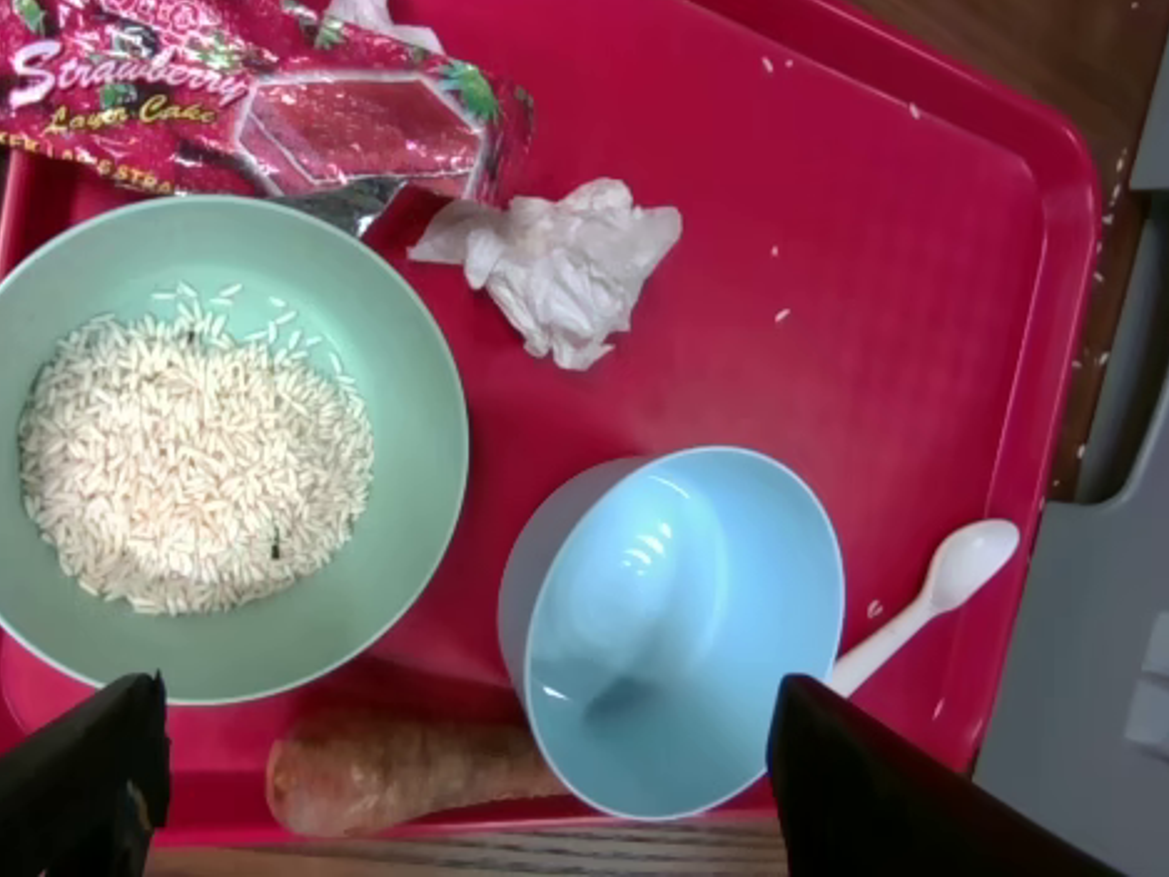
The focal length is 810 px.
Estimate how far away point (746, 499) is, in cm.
28.2
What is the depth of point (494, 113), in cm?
19.7
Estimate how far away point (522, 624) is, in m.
0.244
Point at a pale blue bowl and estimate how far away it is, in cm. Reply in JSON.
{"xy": [676, 574], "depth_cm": 29.5}
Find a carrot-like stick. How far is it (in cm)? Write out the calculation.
Location: (365, 768)
Endpoints: (416, 721), (416, 818)
Size in the image = 818 - 721 = 97 px
Real size: about 2.7 cm
Distance = focal length * real size / size in the image = 810 * 2.7 / 97 = 22.5 cm
